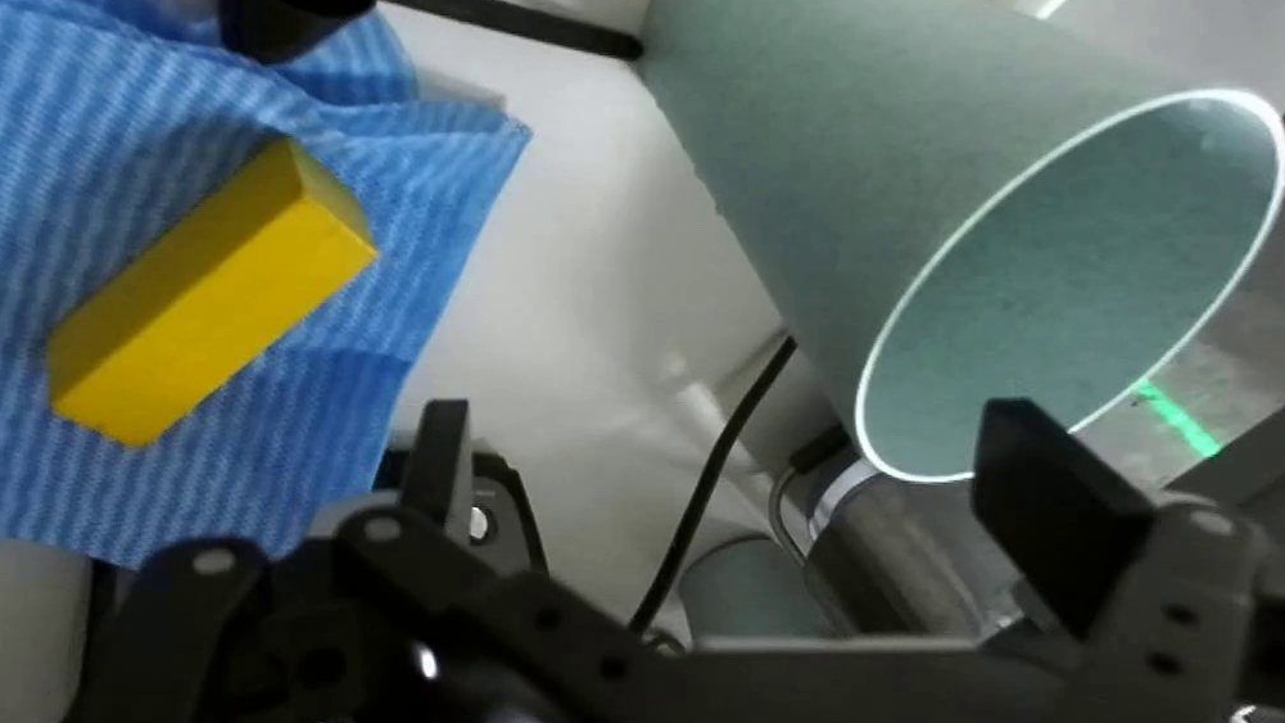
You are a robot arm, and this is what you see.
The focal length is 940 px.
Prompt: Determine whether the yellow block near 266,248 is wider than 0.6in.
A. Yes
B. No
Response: A.

